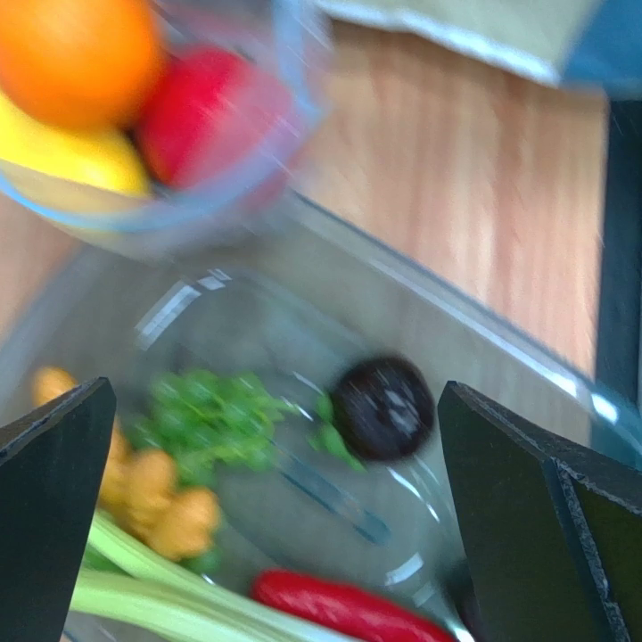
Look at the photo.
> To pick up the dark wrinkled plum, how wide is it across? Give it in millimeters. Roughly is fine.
Best guess: 56 mm.
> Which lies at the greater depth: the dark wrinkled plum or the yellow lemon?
The dark wrinkled plum is the farther one.
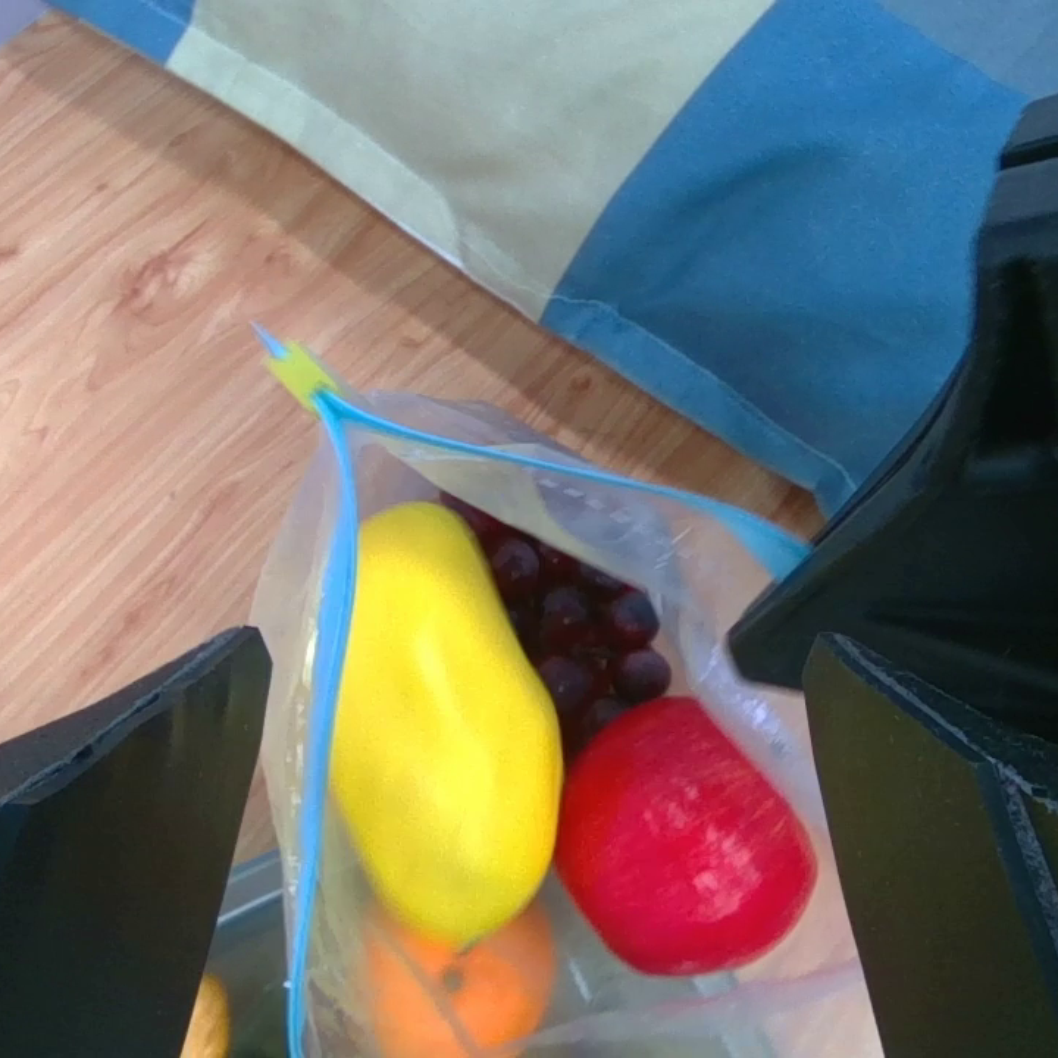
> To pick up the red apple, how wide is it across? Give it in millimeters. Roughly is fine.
Best guess: 72 mm.
